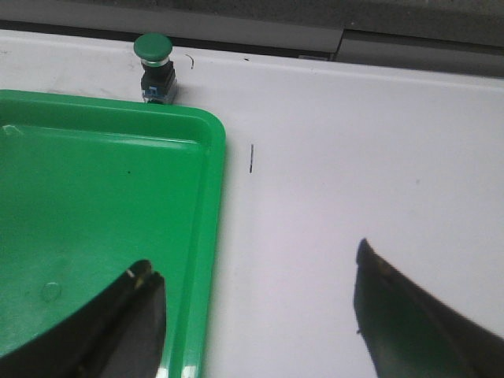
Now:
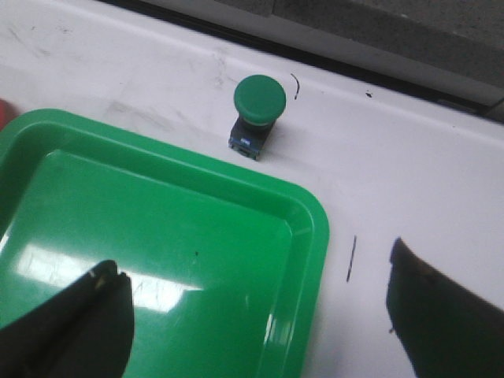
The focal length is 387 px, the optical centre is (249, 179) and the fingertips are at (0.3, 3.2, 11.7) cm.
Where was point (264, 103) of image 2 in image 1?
[155, 47]
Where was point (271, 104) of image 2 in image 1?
[161, 47]
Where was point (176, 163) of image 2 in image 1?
[102, 109]
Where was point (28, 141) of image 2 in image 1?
out of view
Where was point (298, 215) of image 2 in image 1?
[203, 132]
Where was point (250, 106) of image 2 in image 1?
[146, 50]
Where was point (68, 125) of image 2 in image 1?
[12, 97]
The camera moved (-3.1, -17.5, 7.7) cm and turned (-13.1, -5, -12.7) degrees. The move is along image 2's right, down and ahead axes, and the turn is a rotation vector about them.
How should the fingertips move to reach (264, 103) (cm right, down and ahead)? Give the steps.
In image 1: (155, 47)
Lens distortion: small
With the camera's turn undone = (155, 47) rotated by (13.1, 5, 12.7) degrees = (226, -75)
Parallax in y = -75 - 103 = -178 px
Pixels from centre = -75 - 179 = -254 px
Depth = (focal length * move down - pixels from centre * move ahead) / parallax = (387 * (-17.5) - (-254) * 7.7) / (-178) = (-6772.5 - (-1955.8)) / (-178) = -4816.7 / (-178) = 27.1 cm
Right of the camera = (x - centre x) * depth / focal length = (264 - 249) * 27.1 / 387 = 1.1 cm
Down from the camera = (y - centre y) * depth / focal length = (103 - 179) * 27.1 / 387 = -5.3 cm
From the fingertips = (right, down, depth) - fingertips = (1.1, -5.3, 27.1) - (0.3, 3.2, 11.7) = (0.8, -8.5, 15.4) cm
Would closing now pinch that exact spot? no
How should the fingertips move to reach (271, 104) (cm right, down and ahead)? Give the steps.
In image 1: (161, 47)
Lens distortion: small
With the camera's turn undone = (161, 47) rotated by (13.1, 5, 12.7) degrees = (232, -74)
Parallax in y = -74 - 104 = -178 px
Pixels from centre = -74 - 179 = -253 px
Depth = (focal length * move down - pixels from centre * move ahead) / parallax = (387 * (-17.5) - (-253) * 7.7) / (-178) = (-6772.5 - (-1948.1)) / (-178) = -4824.4 / (-178) = 27.1 cm
Right of the camera = (x - centre x) * depth / focal length = (271 - 249) * 27.1 / 387 = 1.5 cm
Down from the camera = (y - centre y) * depth / focal length = (104 - 179) * 27.1 / 387 = -5.3 cm
From the fingertips = (right, down, depth) - fingertips = (1.5, -5.3, 27.1) - (0.3, 3.2, 11.7) = (1.2, -8.5, 15.4) cm
Would closing now pinch that exact spot? no
